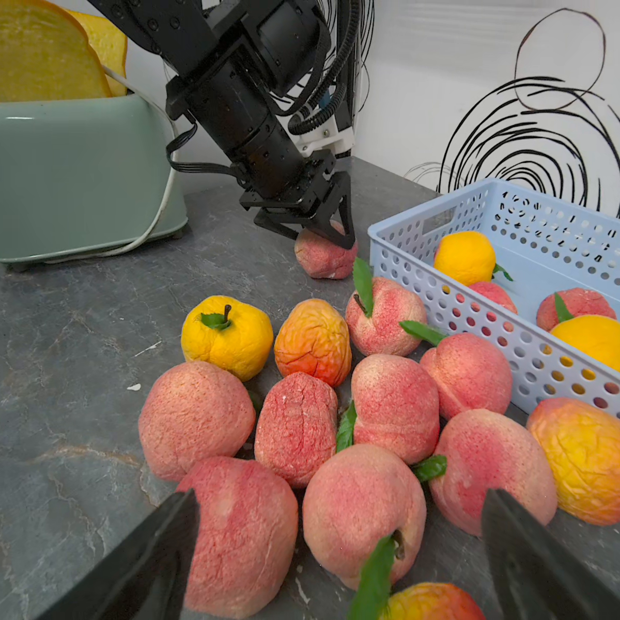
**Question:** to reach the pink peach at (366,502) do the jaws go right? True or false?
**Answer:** True

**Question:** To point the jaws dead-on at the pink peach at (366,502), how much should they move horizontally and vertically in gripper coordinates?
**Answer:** It's 1.2cm to the right and 7.0cm down in the gripper's frame.

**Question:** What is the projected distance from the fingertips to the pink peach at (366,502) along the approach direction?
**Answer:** 5.2cm more.

